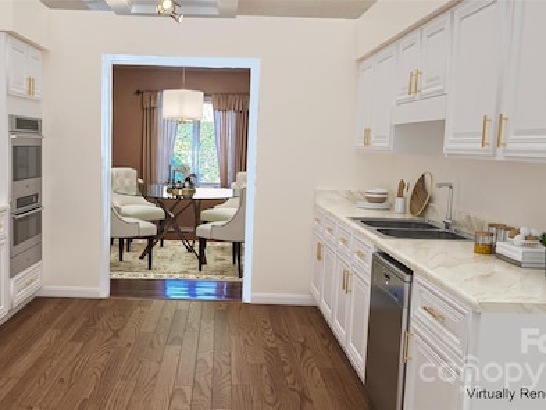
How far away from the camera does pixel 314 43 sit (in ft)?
15.9

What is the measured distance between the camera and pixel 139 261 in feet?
21.5

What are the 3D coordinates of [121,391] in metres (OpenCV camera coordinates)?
(-0.83, 1.02, 3.18)

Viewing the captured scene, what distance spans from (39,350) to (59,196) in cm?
154

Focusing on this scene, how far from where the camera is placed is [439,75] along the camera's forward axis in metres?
3.10

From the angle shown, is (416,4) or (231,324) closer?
(416,4)

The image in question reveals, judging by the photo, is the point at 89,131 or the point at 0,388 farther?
the point at 89,131

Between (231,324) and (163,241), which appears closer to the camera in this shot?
(231,324)

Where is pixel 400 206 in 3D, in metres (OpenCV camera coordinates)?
(0.91, 0.01, 4.34)

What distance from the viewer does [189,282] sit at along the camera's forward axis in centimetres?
569

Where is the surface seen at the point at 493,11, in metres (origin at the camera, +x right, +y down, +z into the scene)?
(0.90, -0.79, 2.52)

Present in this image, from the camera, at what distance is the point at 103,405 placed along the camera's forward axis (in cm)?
300

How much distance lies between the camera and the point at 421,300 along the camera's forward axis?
2.43m

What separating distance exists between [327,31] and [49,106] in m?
2.35

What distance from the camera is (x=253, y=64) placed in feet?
16.0

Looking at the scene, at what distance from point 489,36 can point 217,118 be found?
619 centimetres

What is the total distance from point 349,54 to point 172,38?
1.44m

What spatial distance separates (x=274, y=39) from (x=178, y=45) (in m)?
0.78

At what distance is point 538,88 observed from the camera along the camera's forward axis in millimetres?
2197

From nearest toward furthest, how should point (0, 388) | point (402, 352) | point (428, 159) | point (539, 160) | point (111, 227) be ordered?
1. point (539, 160)
2. point (402, 352)
3. point (0, 388)
4. point (428, 159)
5. point (111, 227)

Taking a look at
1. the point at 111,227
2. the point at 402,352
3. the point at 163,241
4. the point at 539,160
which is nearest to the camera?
the point at 539,160

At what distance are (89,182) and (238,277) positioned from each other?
1944mm

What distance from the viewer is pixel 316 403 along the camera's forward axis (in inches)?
125
